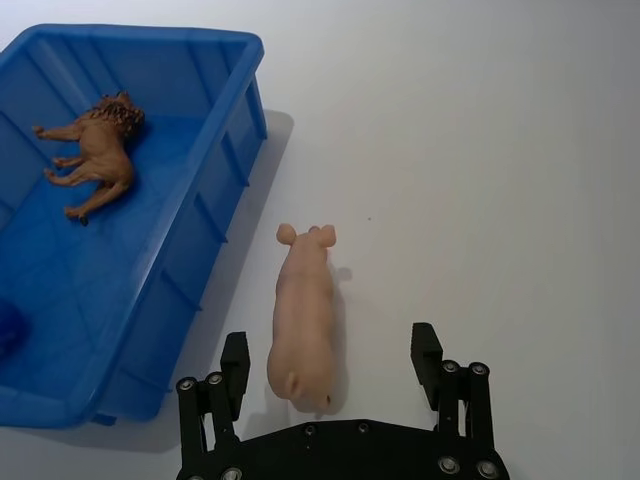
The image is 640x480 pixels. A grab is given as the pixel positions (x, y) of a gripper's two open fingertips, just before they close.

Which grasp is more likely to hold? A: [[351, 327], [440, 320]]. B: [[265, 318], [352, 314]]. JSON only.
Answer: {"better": "B", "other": "misses"}

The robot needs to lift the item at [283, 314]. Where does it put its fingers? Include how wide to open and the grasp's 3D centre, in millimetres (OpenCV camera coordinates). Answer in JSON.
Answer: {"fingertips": [[260, 317], [357, 314]], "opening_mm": 49, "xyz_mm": [-5, 39, 202]}

